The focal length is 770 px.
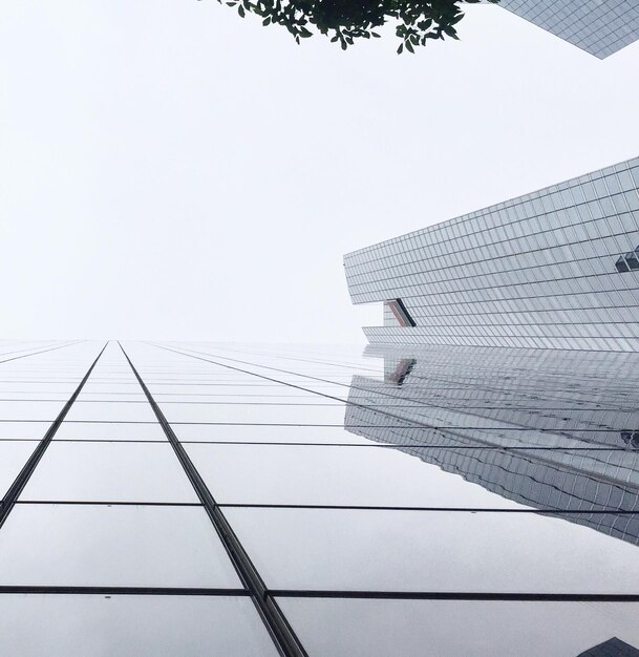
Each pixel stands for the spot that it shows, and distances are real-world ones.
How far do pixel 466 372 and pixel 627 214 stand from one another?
5138 centimetres

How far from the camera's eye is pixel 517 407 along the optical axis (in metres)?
13.2

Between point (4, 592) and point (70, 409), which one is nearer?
point (4, 592)

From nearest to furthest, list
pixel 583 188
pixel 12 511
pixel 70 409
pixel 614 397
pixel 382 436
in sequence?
pixel 12 511, pixel 382 436, pixel 70 409, pixel 614 397, pixel 583 188

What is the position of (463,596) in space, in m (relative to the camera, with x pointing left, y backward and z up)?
(-0.72, -3.85, -1.35)

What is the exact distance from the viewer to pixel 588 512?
5664 millimetres

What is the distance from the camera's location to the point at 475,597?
3.84 m

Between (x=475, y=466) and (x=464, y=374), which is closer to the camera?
(x=475, y=466)

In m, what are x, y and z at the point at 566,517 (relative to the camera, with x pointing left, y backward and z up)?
(-1.76, -5.46, -1.35)

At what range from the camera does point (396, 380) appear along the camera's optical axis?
1927cm

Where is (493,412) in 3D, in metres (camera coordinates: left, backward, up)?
(-2.77, -12.20, -1.35)

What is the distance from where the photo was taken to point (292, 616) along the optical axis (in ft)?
11.5

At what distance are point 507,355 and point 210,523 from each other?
43.3 m

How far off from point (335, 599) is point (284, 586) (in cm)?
29

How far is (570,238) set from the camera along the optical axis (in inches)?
3056

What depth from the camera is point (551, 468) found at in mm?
7441

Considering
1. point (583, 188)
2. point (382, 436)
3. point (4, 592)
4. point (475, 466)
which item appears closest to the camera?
point (4, 592)

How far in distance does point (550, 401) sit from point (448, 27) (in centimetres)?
789

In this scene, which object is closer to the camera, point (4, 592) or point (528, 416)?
point (4, 592)

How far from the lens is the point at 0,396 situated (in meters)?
12.6

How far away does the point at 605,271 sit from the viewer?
246ft

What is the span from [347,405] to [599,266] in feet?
226

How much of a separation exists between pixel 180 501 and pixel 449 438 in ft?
14.8
